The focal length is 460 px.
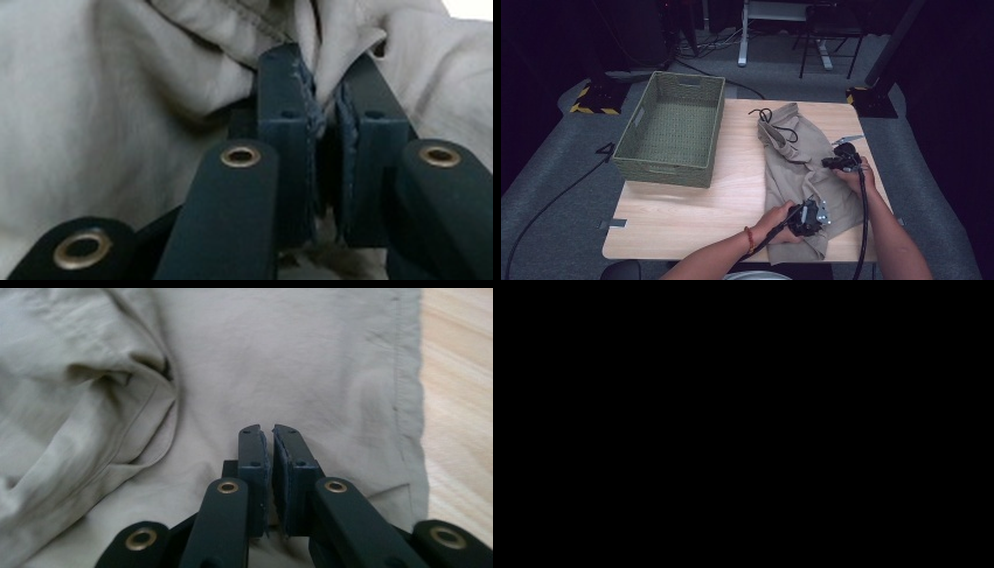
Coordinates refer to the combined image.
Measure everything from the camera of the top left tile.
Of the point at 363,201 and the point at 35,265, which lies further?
the point at 363,201

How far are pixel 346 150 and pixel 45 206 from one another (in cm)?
6.3

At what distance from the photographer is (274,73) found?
3.93 inches

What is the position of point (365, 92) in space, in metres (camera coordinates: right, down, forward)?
(0.024, -0.009, 0.091)

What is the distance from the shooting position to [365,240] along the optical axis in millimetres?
90

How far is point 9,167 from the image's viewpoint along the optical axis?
101 millimetres

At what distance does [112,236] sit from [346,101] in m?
0.051

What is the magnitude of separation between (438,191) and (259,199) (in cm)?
2.6

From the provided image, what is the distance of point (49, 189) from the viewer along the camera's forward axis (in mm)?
100

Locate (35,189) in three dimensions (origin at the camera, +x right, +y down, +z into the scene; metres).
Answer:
(-0.043, 0.010, 0.100)

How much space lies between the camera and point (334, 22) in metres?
0.102

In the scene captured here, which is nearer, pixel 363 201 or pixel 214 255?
pixel 214 255

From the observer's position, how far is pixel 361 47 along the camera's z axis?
0.341 ft

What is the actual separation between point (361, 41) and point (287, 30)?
0.020m

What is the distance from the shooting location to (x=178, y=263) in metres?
0.058

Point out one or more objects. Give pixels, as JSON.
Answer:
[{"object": "cloth", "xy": [39, 56]}]

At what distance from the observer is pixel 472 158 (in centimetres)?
7.3
